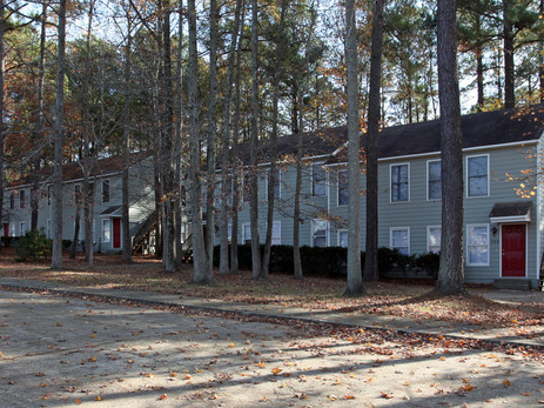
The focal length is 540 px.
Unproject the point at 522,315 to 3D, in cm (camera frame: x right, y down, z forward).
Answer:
(498, 223, 1108)

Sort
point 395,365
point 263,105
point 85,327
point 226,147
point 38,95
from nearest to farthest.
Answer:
point 395,365, point 85,327, point 226,147, point 38,95, point 263,105

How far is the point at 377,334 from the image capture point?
904 centimetres

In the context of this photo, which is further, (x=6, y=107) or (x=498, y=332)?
(x=6, y=107)

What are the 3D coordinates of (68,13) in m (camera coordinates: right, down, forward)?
(-8.43, -7.90, 22.11)

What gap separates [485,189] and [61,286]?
15738 millimetres

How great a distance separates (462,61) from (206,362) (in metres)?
31.1

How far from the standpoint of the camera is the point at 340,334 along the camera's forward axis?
8964 millimetres

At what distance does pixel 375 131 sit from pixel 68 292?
10.8m

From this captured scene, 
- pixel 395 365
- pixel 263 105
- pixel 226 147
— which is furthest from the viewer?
pixel 263 105

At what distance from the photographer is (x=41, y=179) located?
31.6 meters

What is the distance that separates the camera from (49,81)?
29095mm

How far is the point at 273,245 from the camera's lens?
26.0 meters

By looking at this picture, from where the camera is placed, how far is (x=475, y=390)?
19.0 feet

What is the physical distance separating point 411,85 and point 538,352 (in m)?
27.1

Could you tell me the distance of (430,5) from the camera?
29150 mm

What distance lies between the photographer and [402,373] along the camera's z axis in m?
6.47

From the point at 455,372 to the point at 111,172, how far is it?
103 feet

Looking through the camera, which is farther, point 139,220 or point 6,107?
point 139,220

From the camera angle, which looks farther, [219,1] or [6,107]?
[6,107]

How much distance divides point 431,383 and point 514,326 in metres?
4.48

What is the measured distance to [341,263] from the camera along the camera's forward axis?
23.2 metres

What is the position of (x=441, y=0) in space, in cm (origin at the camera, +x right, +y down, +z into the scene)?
(393, -474, 1285)
